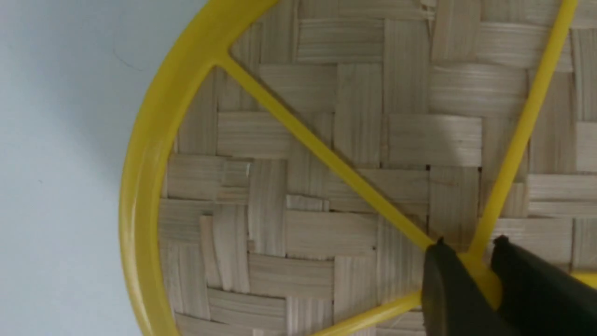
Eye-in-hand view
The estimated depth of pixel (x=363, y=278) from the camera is 5.8 in.
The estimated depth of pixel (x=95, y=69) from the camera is 8.5 in.
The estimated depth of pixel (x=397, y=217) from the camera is 5.5 in.
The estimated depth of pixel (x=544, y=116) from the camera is 5.5 in.
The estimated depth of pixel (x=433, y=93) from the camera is 5.7 in.
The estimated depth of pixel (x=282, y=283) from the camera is 6.0 in.
